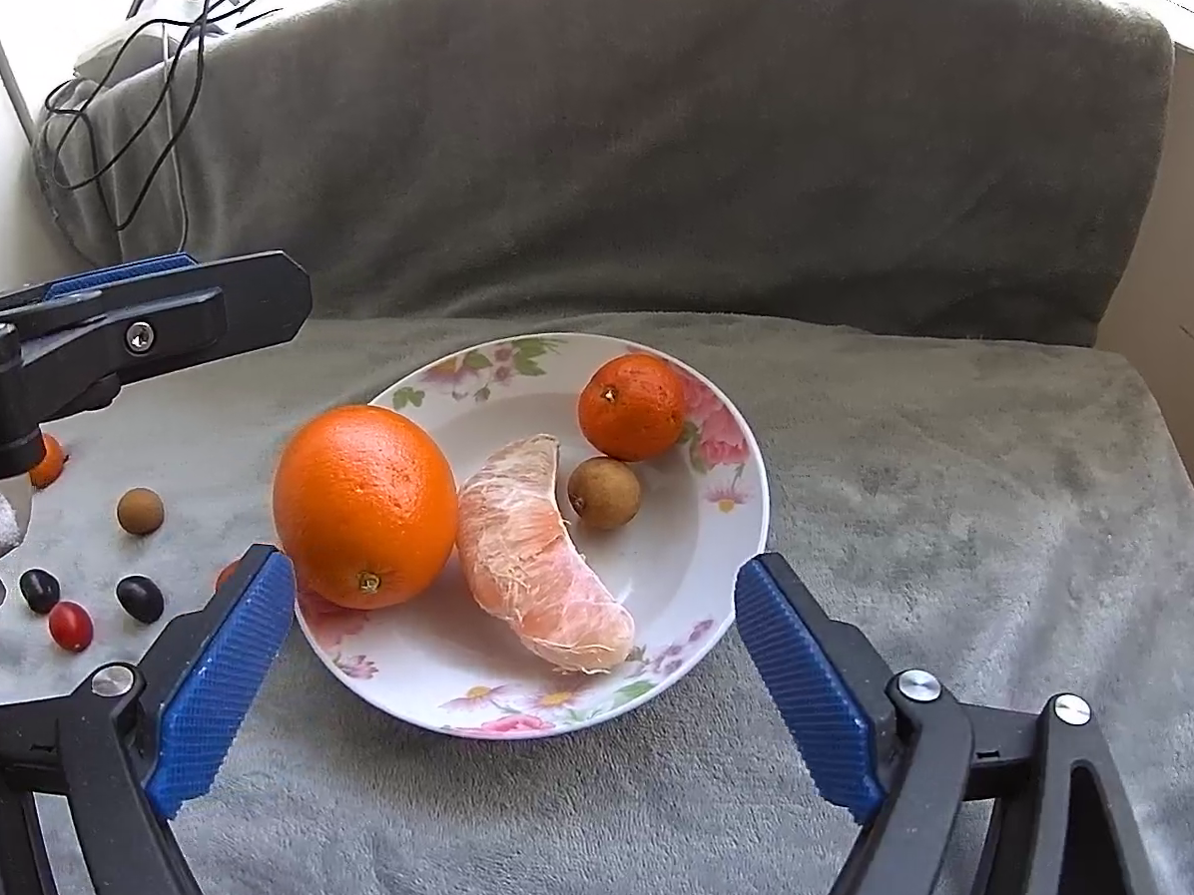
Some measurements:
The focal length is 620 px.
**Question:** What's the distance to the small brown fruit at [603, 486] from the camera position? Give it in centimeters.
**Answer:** 21.5 cm

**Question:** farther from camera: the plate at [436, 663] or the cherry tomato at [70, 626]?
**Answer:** the cherry tomato

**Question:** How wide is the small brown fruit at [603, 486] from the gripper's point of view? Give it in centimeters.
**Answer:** 2.7 cm

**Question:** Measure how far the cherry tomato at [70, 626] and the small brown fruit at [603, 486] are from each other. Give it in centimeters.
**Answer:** 25.4 cm

